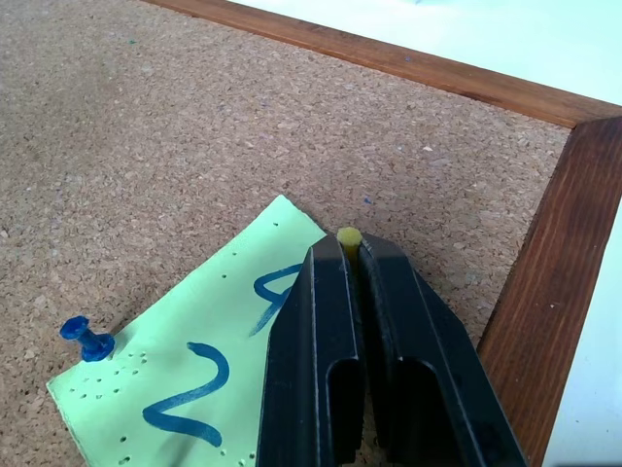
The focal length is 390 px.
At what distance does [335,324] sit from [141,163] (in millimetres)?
112

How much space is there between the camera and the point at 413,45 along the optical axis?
0.182m

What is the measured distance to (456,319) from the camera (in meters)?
0.065

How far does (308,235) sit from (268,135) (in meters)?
0.051

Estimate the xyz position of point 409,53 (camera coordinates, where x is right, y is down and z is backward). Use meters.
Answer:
(0.045, -0.079, -0.166)

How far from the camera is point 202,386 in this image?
0.303ft

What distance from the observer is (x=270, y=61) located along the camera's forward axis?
0.177 m

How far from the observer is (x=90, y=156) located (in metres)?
0.149

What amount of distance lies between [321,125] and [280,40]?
0.230 feet

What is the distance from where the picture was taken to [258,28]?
0.192 m

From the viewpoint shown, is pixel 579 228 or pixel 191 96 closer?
pixel 579 228

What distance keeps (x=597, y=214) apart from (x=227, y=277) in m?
0.110

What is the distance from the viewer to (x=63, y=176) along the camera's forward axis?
14.3cm

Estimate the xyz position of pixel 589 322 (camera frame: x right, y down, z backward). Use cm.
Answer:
(7.1, 2.2, -9.5)

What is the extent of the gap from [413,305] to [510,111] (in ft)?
0.378

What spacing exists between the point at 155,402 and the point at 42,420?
2.8 cm

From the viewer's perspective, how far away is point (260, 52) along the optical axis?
0.599 ft

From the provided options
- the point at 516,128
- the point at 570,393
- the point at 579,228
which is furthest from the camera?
the point at 516,128

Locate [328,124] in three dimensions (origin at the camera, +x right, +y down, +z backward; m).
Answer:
(0.009, -0.042, -0.147)

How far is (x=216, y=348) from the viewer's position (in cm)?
9.7

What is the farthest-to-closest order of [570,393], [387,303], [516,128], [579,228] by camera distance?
[516,128] → [579,228] → [570,393] → [387,303]

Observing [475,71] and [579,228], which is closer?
[579,228]

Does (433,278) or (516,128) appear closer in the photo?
(433,278)
